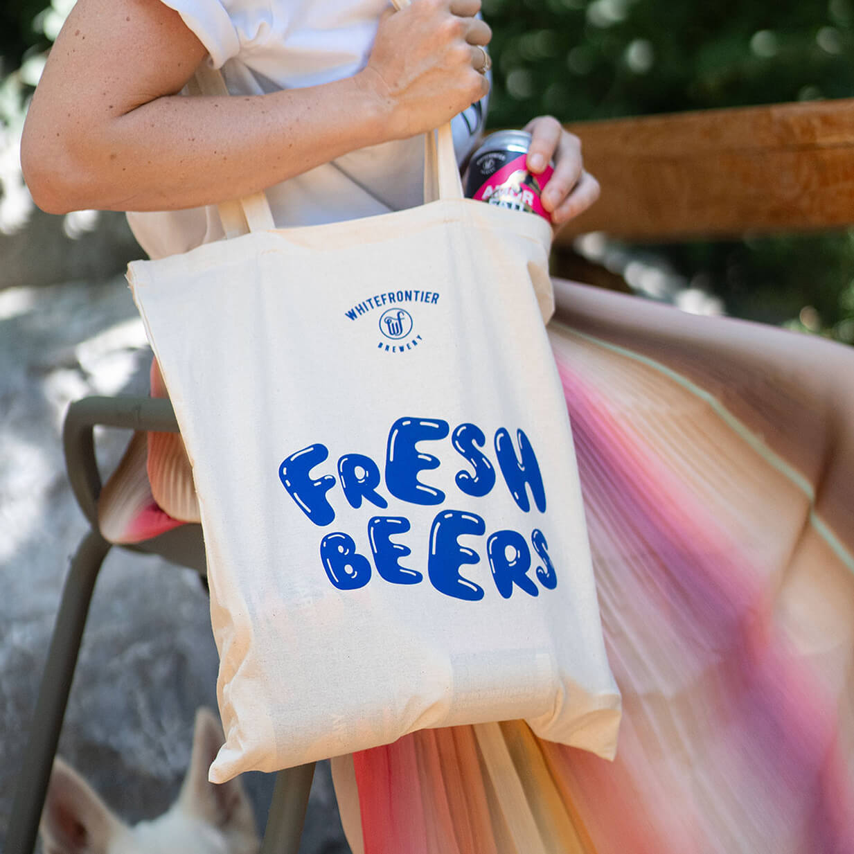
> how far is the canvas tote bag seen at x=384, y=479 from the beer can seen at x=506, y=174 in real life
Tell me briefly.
Roughly 0.3 metres.
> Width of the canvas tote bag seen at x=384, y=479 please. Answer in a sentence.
It measures about 0.4 metres.
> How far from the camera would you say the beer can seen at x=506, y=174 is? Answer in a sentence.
Its depth is about 1.3 metres.
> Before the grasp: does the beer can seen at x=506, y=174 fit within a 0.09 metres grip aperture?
Yes.
